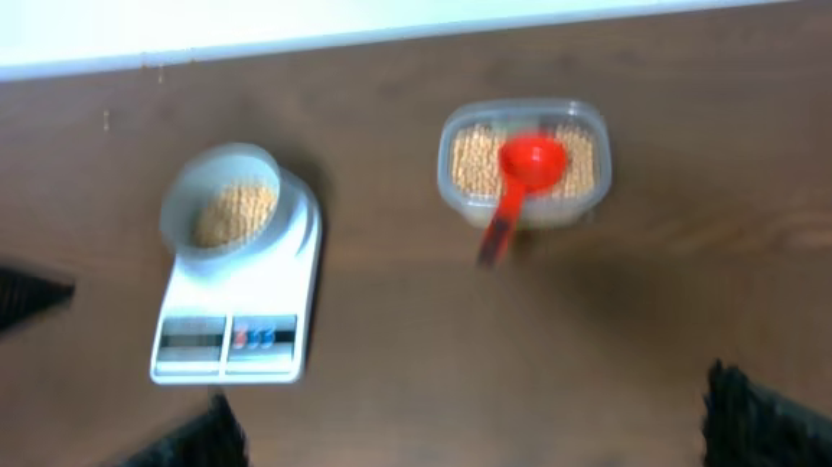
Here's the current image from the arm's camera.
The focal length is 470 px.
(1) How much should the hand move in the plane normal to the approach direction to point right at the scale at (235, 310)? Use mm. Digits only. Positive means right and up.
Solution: (-220, -167)
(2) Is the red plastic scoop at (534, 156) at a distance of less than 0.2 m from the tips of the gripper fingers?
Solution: No.
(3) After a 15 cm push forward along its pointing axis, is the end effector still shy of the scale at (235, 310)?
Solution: Yes.
